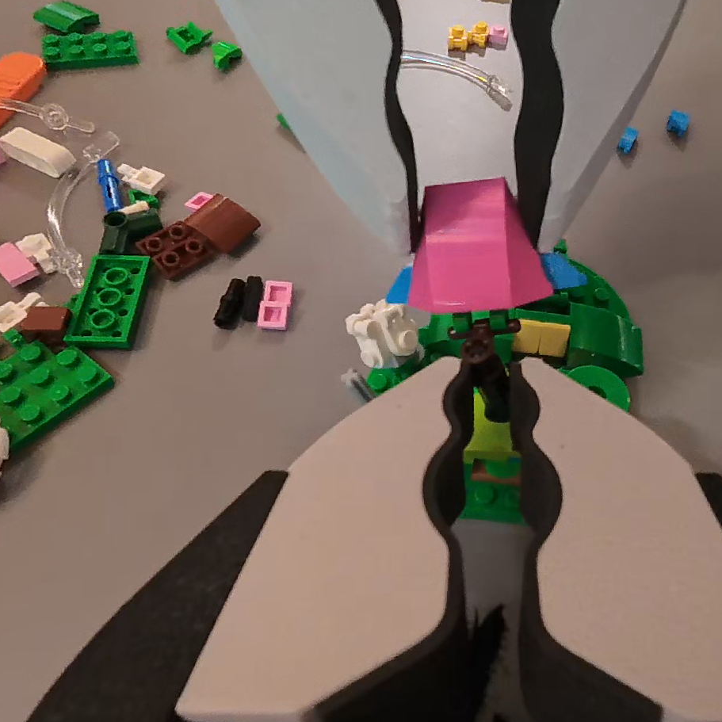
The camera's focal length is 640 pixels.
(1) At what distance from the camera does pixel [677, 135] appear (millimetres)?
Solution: About 251 millimetres.
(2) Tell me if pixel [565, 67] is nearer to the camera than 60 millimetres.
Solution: no
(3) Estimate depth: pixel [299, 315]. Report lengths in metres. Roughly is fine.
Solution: Maybe 0.21 metres.
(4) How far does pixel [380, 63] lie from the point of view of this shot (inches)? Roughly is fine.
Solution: Depth: 4 inches.
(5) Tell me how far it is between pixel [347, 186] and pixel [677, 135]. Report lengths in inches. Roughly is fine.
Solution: Roughly 8 inches.
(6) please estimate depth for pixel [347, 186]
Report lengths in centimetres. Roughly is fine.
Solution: Close to 12 centimetres.
